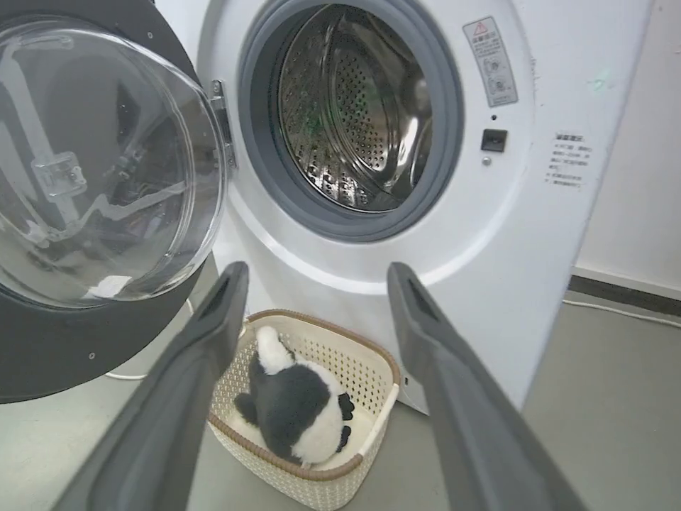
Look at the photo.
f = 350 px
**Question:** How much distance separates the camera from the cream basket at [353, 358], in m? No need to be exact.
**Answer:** The cream basket at [353, 358] is at a depth of 0.60 m.

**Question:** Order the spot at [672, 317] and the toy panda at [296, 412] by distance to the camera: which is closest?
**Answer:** For the spot at [672, 317] versus the toy panda at [296, 412], closer to the camera is the toy panda at [296, 412].

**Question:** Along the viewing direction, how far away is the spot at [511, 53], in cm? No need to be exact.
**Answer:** The distance between the lens and the spot at [511, 53] is 32 cm.

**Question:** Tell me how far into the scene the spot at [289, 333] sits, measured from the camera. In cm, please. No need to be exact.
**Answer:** In this image, the depth of the spot at [289, 333] is roughly 65 cm.

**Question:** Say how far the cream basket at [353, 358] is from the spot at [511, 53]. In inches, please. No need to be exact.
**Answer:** distance from the cream basket at [353, 358] to the spot at [511, 53] is roughly 19 in

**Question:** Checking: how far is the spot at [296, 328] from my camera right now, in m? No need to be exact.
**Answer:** The range from the camera to the spot at [296, 328] is 0.65 m.

